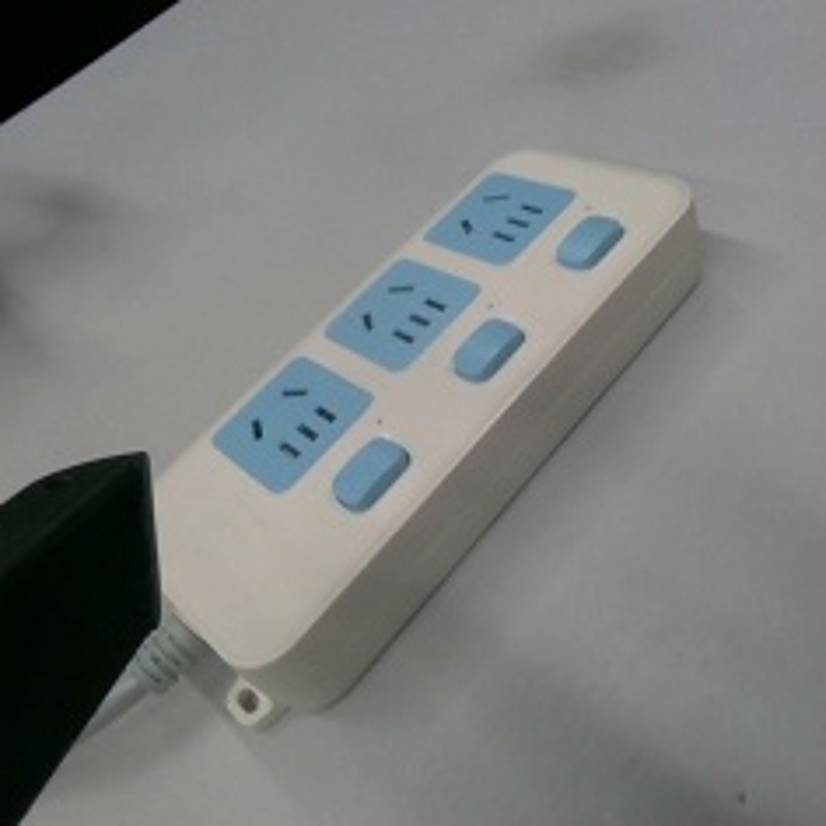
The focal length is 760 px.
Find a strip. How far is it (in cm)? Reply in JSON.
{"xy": [439, 411], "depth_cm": 18.1}
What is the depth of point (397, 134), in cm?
33.4
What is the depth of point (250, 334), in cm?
27.7
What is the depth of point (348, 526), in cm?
16.8
